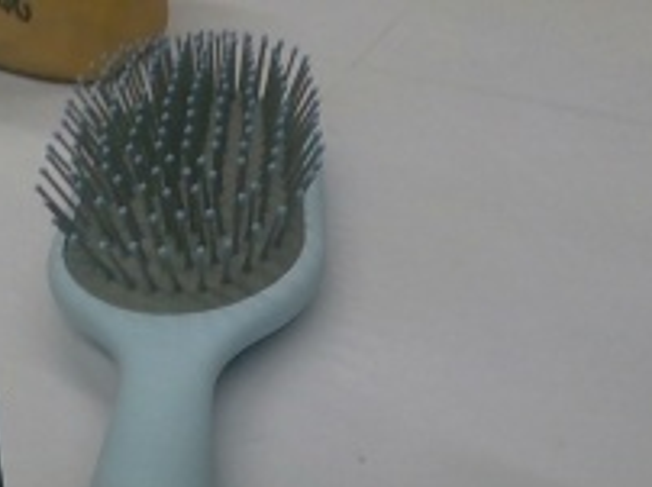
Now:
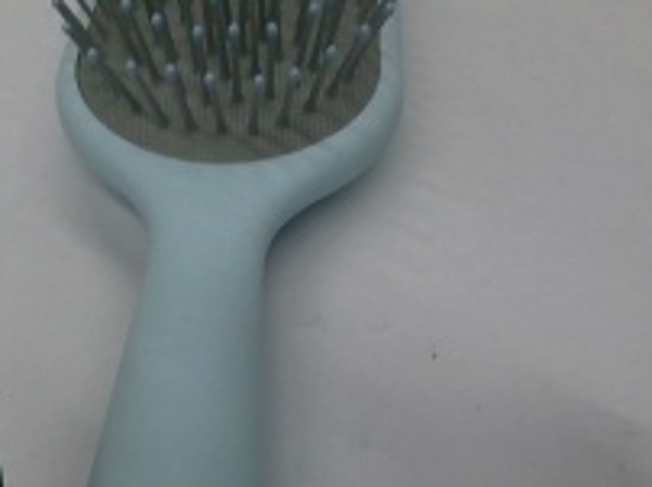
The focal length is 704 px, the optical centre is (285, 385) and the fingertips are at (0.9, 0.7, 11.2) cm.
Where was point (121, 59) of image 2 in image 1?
[96, 240]
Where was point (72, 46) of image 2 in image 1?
[59, 233]
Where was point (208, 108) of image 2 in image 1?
[165, 273]
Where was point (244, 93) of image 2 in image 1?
[193, 261]
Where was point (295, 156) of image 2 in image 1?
[236, 305]
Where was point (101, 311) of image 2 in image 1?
[80, 437]
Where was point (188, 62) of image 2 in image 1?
[150, 240]
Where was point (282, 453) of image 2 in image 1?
out of view
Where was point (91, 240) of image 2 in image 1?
[74, 381]
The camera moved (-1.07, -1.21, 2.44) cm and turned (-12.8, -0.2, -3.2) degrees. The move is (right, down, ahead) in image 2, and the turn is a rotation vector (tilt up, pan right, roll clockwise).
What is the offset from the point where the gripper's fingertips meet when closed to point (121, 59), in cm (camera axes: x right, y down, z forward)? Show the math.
Match in image 1: (96, 240)
Lens distortion: small
Without the rotation = (96, 240) rotated by (12.8, 0.2, 3.2) degrees = (98, 54)
Disparity in x = 98 - 121 = -23 px
Pixels from centre = 98 - 285 = -187 px
Depth = (focal length * move right - pixels from centre * move ahead) / disparity = (704 * (-1.07) - (-187) * 2.44) / (-23) = (-753.28 - (-456.28)) / (-23) = -297 / (-23) = 12.9 cm
Right of the camera = (x - centre x) * depth / focal length = (121 - 285) * 12.9 / 704 = -3.0 cm
Down from the camera = (y - centre y) * depth / focal length = (59 - 385) * 12.9 / 704 = -6.0 cm
Offset = (right, down, depth) - fingertips = (-3.0, -6.0, 12.9) - (0.9, 0.7, 11.2) = (-3.9, -6.7, 1.7) cm
Is that point where the fingertips would close? no
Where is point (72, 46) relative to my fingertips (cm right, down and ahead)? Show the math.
Match in image 1: (59, 233)
Lens distortion: small, but the parallax is too slight for a reliable depth
Depth: about 14.2 cm
Right of the camera = (x - centre x) * depth / focal length = (72 - 285) * 14.2 / 704 = -4.3 cm
Down from the camera = (y - centre y) * depth / focal length = (46 - 385) * 14.2 / 704 = -6.8 cm
Offset = (right, down, depth) - fingertips = (-4.3, -6.8, 14.2) - (0.9, 0.7, 11.2) = (-5.2, -7.5, 3.0) cm
Is that point where the fingertips would close? no
